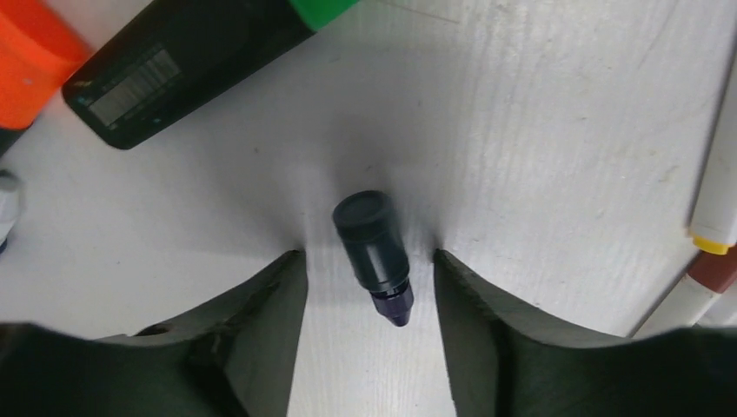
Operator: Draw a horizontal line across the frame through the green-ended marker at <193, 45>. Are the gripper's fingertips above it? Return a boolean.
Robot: False
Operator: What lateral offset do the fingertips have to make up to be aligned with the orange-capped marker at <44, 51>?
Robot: Left 3 inches
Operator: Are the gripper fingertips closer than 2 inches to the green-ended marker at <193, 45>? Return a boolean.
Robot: False
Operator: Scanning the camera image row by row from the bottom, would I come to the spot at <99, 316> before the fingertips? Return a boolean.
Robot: True
